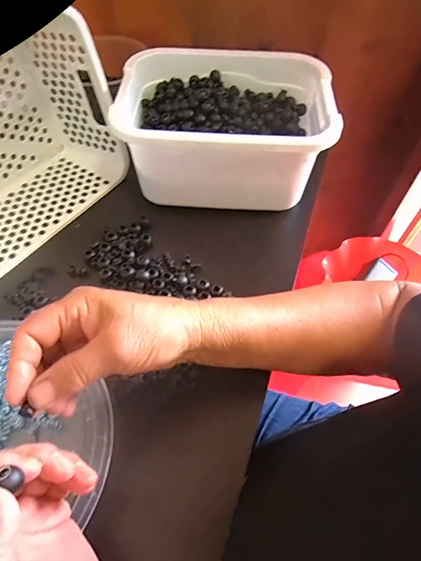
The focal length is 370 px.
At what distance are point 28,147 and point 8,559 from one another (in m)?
0.48

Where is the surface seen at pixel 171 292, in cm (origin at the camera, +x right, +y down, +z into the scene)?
(-4.3, 1.3, 41.3)

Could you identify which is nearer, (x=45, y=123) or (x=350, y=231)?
(x=45, y=123)

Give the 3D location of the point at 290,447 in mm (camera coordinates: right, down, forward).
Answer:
(88, 186, 414)

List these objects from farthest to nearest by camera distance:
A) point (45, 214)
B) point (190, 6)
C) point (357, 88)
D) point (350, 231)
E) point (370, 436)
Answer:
1. point (350, 231)
2. point (357, 88)
3. point (190, 6)
4. point (45, 214)
5. point (370, 436)

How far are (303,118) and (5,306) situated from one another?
1.464ft

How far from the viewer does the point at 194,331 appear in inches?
10.47

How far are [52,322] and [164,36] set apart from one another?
0.63 m

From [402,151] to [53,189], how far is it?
0.65m

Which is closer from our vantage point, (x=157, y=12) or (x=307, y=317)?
(x=307, y=317)

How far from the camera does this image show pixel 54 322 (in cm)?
24.0

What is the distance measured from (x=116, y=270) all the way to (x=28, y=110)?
0.26 meters

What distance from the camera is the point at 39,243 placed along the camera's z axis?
457 millimetres

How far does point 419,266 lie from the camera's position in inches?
28.65

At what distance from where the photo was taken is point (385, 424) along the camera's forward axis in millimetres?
378

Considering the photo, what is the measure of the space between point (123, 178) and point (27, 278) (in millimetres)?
184

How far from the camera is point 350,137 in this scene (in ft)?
2.64

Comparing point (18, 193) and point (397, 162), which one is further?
point (397, 162)

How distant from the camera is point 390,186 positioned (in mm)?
814

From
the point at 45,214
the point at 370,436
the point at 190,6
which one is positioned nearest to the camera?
the point at 370,436

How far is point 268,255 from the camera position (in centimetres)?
54.1

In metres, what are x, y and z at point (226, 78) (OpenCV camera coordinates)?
(0.022, -0.277, 0.512)

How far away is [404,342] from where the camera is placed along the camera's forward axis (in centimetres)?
30.4
